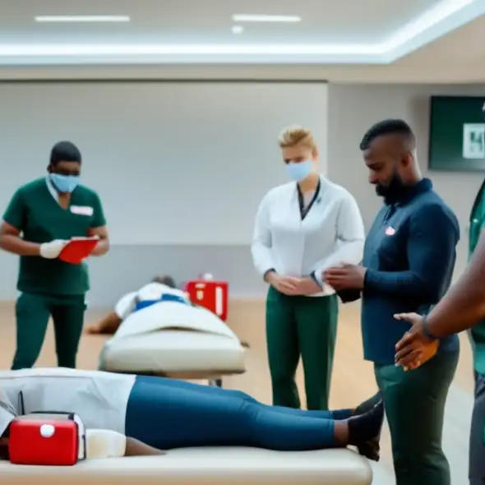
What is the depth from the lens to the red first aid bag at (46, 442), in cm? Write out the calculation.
Opposite edges: (8, 439), (84, 439)
Real span parallel to the image plane ≈ 20.1 cm
Span in pixels = 84 − 8 = 76 px
Focal length ≈ 870 px
Distance = focal length × real span / span in pixels = 870 × 20.1 / 76 = 230.1 cm
